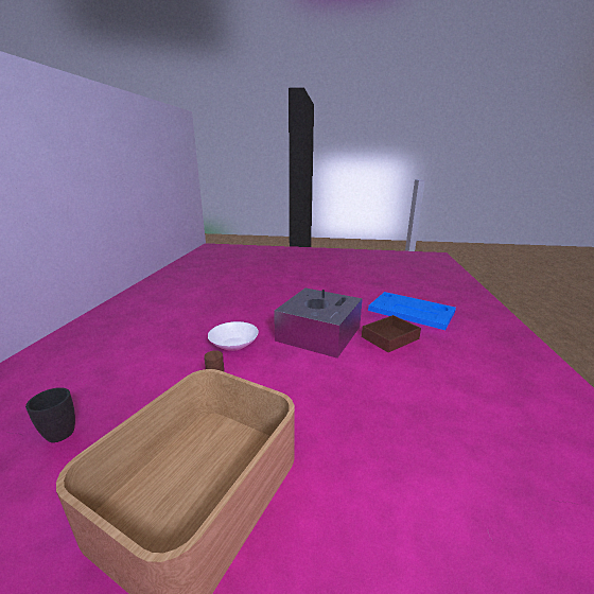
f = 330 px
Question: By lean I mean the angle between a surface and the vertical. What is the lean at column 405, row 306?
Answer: 88 degrees

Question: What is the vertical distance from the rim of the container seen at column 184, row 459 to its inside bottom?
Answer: 7.7 cm

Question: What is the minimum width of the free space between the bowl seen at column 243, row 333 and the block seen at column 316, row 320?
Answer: 3.5 cm

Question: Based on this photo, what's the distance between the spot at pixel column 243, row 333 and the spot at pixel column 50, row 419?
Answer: 36.4 cm

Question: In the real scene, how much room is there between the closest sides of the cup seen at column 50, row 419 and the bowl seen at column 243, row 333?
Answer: 24.3 cm

